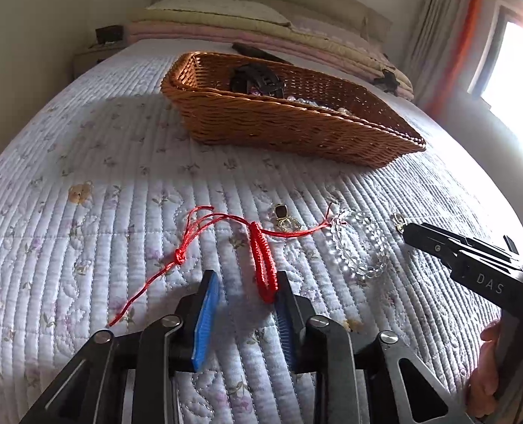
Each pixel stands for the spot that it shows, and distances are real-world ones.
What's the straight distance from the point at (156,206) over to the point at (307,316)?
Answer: 0.116m
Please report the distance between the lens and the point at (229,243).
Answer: 0.140m
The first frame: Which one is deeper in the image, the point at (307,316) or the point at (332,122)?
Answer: The point at (332,122)
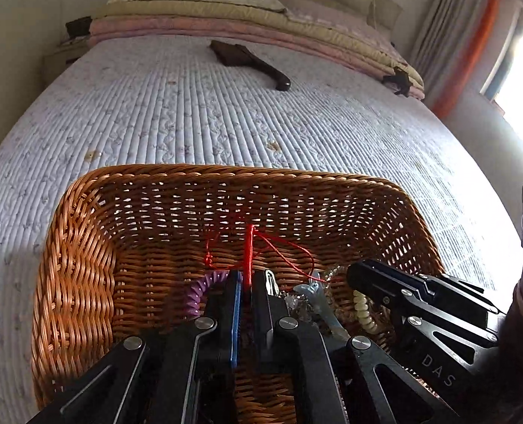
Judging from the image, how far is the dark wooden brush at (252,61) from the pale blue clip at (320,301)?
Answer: 0.542m
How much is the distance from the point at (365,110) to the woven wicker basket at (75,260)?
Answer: 0.626m
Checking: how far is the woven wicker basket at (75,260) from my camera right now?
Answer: 0.104m
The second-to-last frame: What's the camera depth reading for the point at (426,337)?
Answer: 0.123m
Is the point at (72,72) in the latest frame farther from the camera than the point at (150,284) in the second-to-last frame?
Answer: Yes
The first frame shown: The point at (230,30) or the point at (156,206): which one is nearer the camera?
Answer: The point at (156,206)
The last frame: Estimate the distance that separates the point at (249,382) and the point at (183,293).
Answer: 0.076m
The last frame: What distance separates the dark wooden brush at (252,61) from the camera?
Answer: 0.477m
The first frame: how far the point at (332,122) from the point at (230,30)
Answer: 1.013m
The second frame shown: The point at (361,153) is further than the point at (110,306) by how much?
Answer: 0.229m
